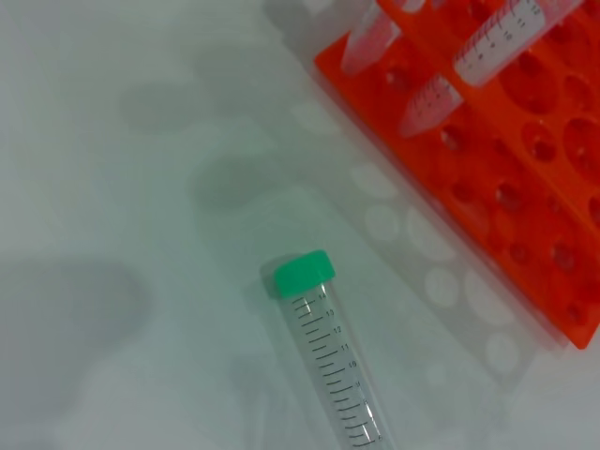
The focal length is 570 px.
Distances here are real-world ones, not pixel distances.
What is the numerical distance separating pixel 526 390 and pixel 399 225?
0.08 m

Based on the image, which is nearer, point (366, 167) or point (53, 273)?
point (53, 273)

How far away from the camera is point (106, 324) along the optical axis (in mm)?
178

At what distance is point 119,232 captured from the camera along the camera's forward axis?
0.19m

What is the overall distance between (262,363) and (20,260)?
8.3 cm

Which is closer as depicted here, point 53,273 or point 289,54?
point 53,273

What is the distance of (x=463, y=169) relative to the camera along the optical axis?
24.6 cm

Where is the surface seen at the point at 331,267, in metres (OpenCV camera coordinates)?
(0.013, 0.014, 0.198)

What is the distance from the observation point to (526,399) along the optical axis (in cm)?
23.0

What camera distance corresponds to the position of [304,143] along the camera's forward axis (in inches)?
9.02

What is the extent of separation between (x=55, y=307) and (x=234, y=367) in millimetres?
59

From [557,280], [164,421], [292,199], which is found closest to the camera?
[164,421]

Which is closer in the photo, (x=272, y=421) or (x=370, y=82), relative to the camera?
(x=272, y=421)

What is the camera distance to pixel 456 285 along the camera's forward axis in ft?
0.77

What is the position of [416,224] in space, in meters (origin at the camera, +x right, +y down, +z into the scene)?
(0.051, -0.001, 0.238)

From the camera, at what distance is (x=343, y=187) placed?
0.23 m

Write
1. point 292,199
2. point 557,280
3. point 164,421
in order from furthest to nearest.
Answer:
1. point 557,280
2. point 292,199
3. point 164,421

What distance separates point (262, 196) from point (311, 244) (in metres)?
0.03

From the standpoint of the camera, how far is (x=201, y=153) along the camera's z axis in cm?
21.0

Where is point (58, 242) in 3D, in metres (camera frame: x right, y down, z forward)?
(-0.074, 0.005, 0.181)

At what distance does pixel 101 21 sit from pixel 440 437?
0.20 meters

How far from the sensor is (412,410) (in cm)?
20.9

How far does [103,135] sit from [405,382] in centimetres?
14.0
